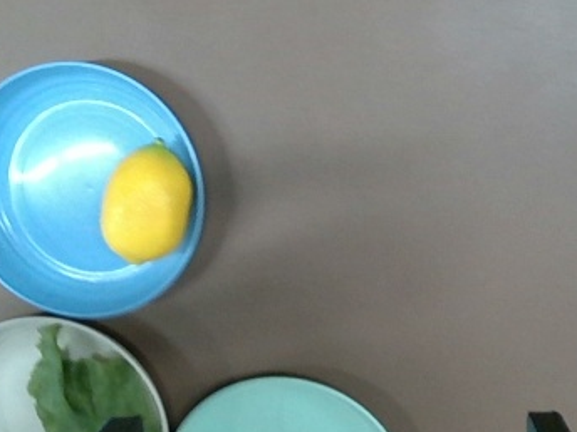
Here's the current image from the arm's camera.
pixel of the lemon - 150,203
